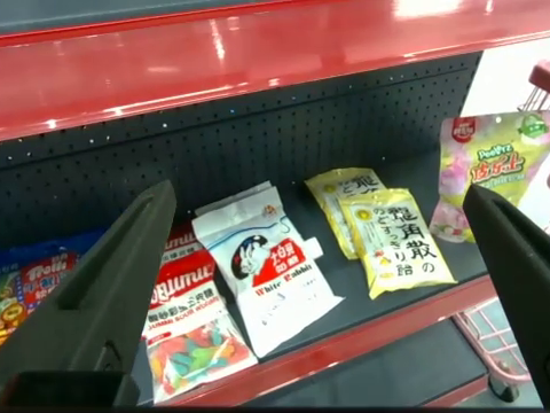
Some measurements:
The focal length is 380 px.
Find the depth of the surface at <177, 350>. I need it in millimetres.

468 mm

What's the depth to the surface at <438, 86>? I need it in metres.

0.665 m

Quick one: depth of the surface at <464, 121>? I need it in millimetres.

509 mm

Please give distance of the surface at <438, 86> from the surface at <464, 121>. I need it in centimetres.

18.7 cm

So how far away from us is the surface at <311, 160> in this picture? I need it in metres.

0.671 m

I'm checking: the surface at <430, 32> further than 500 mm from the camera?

no

